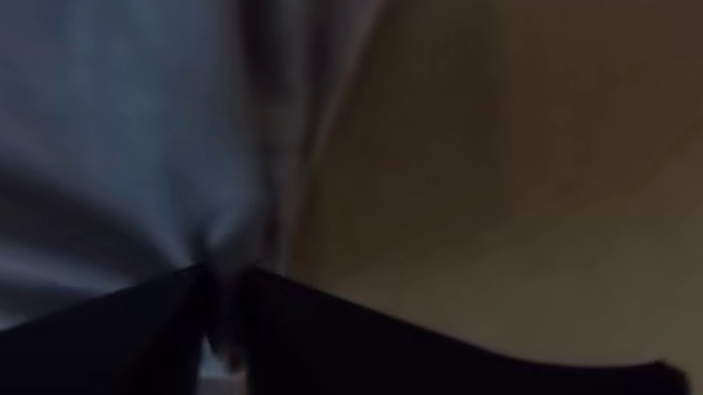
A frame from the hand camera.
### Give me the depth of the point at (499, 184).
Depth: 5.1 inches.

### how far away is the point at (424, 303) from the camera in this shot
Maybe 5.0 inches.

### Say the depth of the point at (426, 136).
5.0 inches or so.

